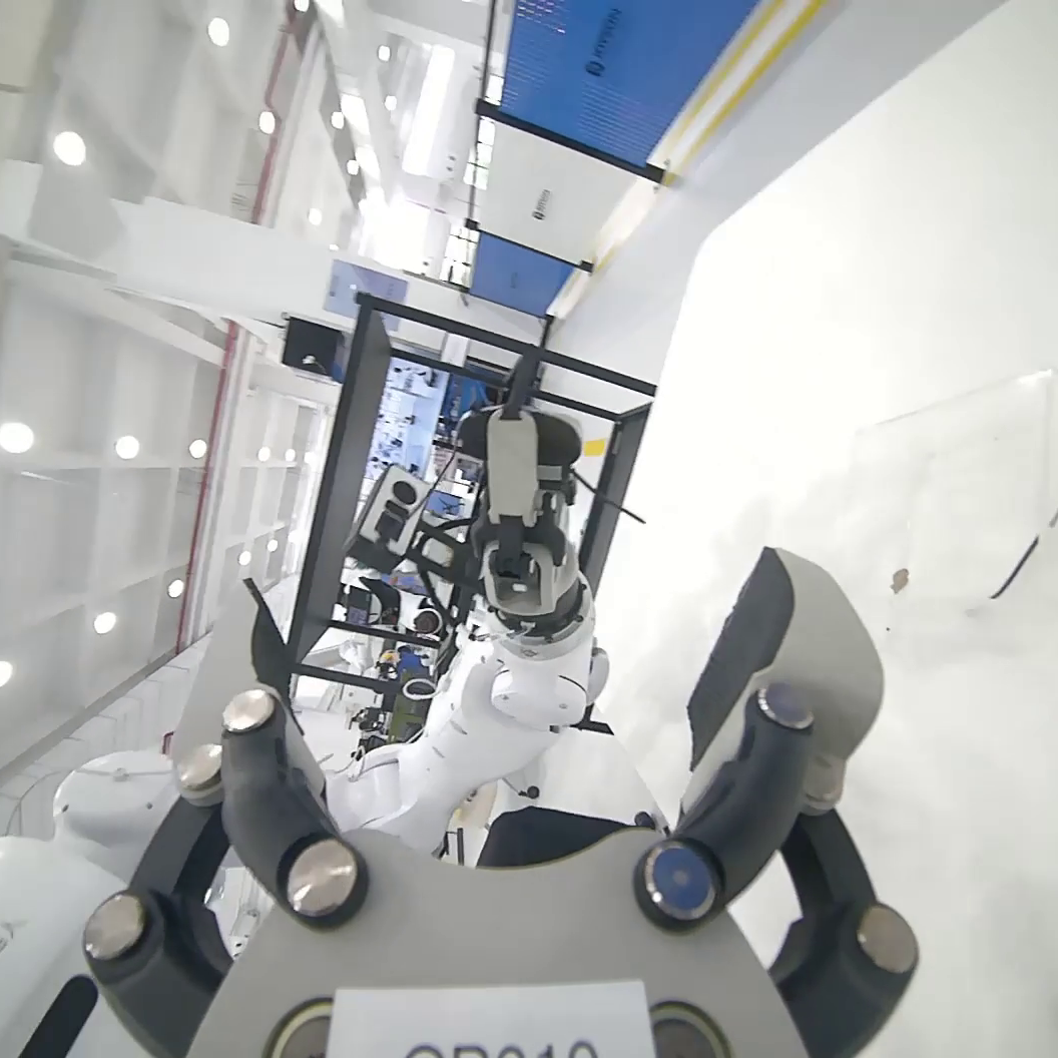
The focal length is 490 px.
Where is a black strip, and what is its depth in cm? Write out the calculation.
Location: (491, 111)
Opposite edges: (476, 106), (663, 178)
Apparent size = √((663 − 476)² + (178 − 106)²) = 200 px
Real size ≈ 112.5 cm
Distance = focal length × real size ÷ apparent size = 490 × 112.5 ÷ 200 = 275.6 cm
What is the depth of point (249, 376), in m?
4.376
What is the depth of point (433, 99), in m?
4.181
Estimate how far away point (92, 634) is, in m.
3.411
